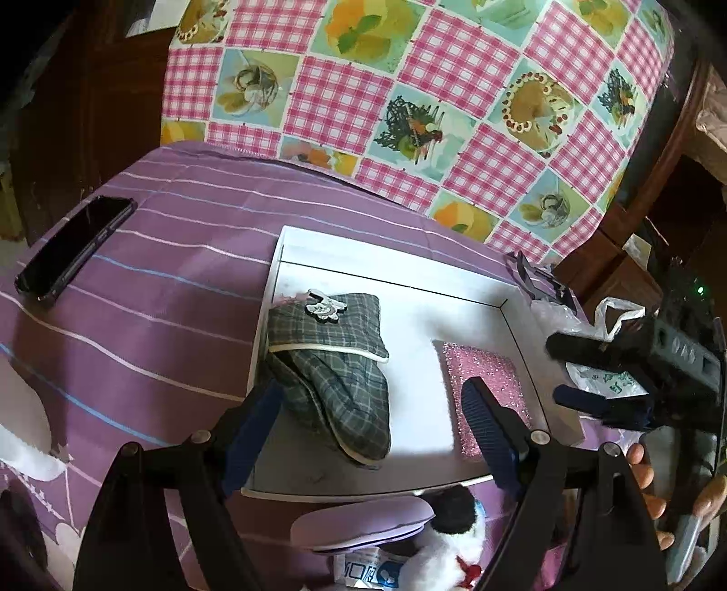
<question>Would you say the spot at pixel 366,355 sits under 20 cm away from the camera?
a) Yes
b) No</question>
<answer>a</answer>
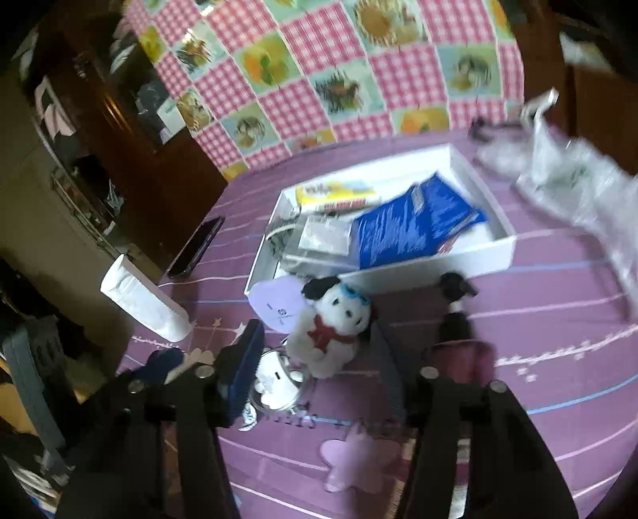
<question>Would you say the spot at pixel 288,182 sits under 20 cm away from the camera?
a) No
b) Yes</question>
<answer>a</answer>
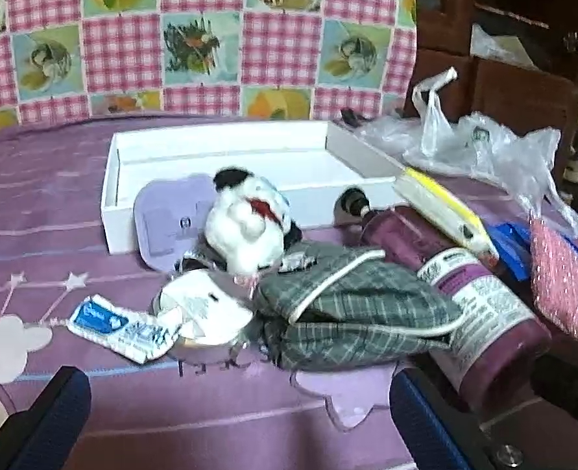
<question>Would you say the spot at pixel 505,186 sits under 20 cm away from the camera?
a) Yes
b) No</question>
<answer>b</answer>
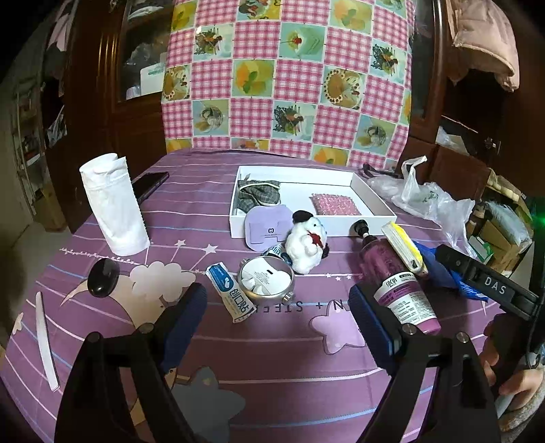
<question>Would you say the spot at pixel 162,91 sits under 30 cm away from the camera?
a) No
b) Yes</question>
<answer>a</answer>
